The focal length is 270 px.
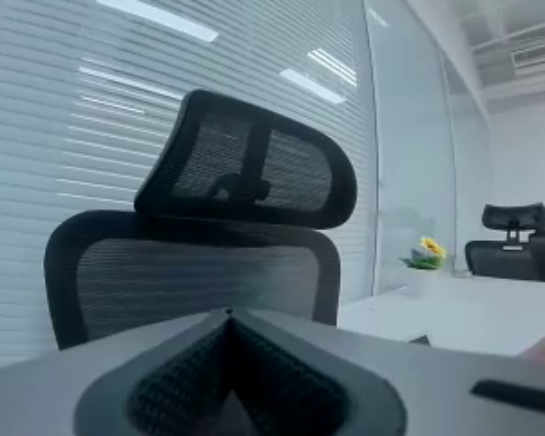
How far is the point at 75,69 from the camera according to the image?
318 mm

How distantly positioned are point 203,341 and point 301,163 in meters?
0.362

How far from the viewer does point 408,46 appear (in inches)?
47.25

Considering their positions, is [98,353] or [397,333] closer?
[98,353]

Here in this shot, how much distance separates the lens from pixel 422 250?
86.5 cm

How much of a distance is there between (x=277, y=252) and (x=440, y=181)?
1279mm

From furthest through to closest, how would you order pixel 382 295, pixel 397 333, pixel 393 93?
pixel 393 93 → pixel 382 295 → pixel 397 333

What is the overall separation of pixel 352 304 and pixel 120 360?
0.805m

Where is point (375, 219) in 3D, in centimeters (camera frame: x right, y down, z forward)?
(33.8, 1.1, 89.5)

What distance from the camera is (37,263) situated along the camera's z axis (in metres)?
0.308

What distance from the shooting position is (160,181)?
0.267m

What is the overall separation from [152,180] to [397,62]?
125.5 cm

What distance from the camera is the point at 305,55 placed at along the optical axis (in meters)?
0.672

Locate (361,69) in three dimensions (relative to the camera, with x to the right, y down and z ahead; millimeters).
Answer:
(327, -504, 861)

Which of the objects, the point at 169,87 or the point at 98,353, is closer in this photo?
the point at 98,353

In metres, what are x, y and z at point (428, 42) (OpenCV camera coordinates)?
(1.067, -1.085, 1.475)

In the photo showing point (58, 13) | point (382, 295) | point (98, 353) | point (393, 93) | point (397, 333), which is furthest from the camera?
point (393, 93)

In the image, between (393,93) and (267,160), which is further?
(393,93)

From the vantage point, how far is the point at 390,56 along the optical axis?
3.375ft

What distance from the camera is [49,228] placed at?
0.318 meters

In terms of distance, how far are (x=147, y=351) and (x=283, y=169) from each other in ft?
1.168

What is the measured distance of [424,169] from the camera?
121.8cm

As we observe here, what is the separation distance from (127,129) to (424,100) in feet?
4.720
